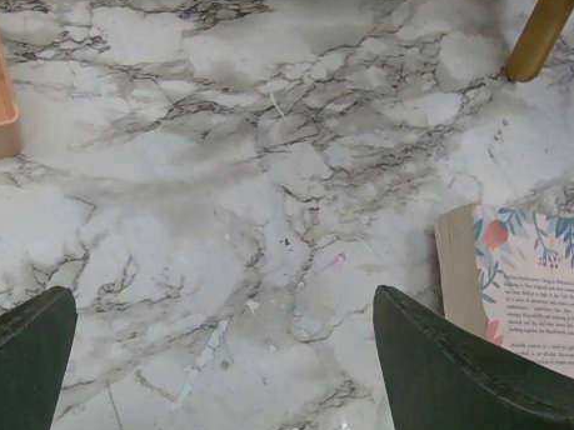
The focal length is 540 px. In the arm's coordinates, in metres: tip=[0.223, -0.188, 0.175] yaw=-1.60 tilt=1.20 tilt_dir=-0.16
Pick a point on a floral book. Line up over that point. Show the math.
Floral book: pixel (533, 273)
Spot straight below the gripper: (135, 349)
Gap right in the picture: about 0.238 m
Gap up in the picture: about 0.049 m
Picture right, in the arm's axes = (cos(yaw), sin(yaw)) = (cos(-1.60), sin(-1.60)) = (-0.029, -1.000)
Picture up, in the arm's axes = (-sin(yaw), cos(yaw)) = (1.000, -0.029)
Move = gap right * picture right + gap up * picture up = 0.238 * (-0.029, -1.000) + 0.049 * (1.000, -0.029) = (0.042, -0.239) m
Target = tip + move = (0.223, -0.188) + (0.042, -0.239) = (0.265, -0.427) m
Distance to move = sqrt(0.042^2 + (-0.239)^2) = 0.243 m
Lined up before the move (within 0.02 m)? 0.243 >= 0.02, so no
